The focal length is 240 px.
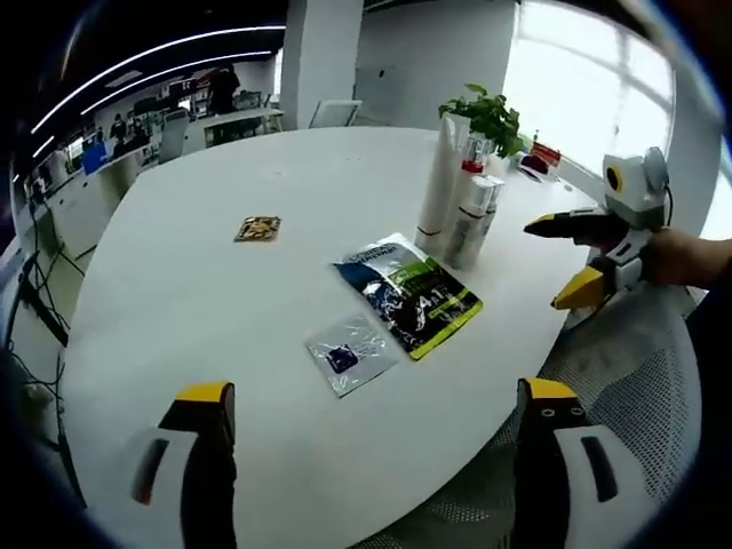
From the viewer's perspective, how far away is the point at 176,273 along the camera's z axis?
0.812ft

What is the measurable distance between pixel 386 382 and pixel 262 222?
11.74 inches

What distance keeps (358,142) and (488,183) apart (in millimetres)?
712

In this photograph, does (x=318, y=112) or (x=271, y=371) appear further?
(x=318, y=112)

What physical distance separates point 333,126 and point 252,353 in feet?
4.621

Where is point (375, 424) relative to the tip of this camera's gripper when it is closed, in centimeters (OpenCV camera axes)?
(0.6, 6.9, 3.9)

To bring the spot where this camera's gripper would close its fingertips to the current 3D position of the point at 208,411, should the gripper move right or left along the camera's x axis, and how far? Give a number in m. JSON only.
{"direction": "left", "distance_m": 0.058}

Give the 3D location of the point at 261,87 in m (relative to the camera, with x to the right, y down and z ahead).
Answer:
(-2.159, -3.631, 3.304)

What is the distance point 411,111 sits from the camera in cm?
251.4

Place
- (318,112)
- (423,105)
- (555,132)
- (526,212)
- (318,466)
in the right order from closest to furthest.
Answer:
1. (318,466)
2. (526,212)
3. (318,112)
4. (555,132)
5. (423,105)

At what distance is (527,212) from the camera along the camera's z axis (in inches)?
20.87

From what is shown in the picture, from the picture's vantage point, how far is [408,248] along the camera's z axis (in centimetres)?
32.8

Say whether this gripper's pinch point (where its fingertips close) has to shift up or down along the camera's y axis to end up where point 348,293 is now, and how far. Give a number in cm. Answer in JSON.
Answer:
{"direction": "up", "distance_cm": 2.9}

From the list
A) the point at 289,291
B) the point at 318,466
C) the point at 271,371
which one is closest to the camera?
the point at 318,466

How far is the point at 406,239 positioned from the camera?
346 millimetres

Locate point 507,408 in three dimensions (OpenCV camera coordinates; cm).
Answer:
(12.7, 12.8, 17.5)

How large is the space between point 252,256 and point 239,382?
0.171m

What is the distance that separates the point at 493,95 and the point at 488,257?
8.185ft

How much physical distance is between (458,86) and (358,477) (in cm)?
300.1

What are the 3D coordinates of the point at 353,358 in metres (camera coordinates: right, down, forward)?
(-0.016, 0.076, 0.206)

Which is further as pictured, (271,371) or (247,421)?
(271,371)

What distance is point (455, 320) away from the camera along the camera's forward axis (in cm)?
24.6

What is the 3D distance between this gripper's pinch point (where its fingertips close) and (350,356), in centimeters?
8.8

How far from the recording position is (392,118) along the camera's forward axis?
275.0 cm

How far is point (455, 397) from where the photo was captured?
0.606 ft

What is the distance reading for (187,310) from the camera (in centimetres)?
21.2

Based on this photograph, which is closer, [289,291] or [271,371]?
[271,371]
